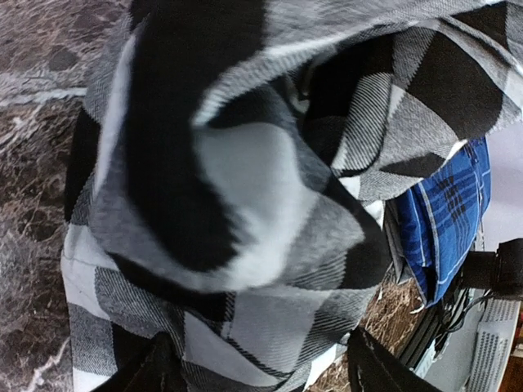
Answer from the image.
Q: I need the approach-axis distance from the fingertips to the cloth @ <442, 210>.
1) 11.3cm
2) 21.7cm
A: 1)
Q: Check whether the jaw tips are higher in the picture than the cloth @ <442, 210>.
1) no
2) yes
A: 1)
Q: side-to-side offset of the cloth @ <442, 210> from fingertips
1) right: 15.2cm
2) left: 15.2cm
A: 1)
